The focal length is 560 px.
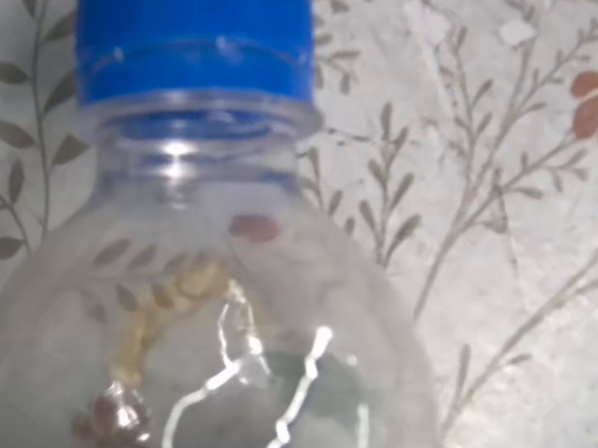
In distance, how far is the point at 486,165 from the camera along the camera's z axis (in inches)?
4.27

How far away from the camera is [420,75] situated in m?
0.107

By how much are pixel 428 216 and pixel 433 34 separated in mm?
29

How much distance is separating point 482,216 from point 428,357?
0.083ft

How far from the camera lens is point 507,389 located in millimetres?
110

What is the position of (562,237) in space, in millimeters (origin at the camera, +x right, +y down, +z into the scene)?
(45, 3, 110)

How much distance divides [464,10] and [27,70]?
7.6 centimetres

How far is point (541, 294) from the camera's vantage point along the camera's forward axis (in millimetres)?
110

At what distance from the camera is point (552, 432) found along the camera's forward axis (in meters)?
0.111

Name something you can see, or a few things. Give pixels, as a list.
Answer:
- clear bottle [204,423]

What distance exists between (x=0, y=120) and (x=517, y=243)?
96 mm

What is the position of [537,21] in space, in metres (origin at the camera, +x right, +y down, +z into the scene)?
(0.038, -0.030, 0.109)

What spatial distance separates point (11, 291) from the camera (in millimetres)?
95

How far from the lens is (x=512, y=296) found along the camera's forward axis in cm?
10.9

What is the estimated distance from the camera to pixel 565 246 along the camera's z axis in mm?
110
